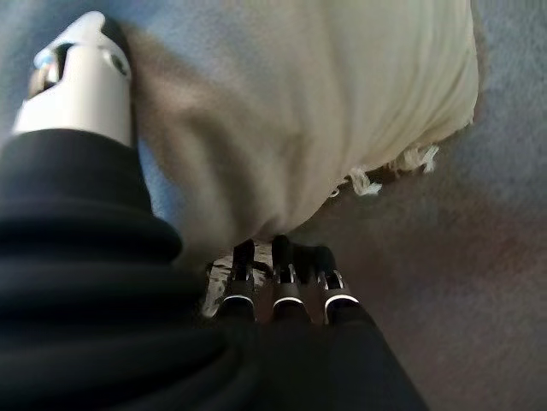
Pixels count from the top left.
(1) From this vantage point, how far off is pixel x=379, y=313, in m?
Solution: I'd say 0.406 m.
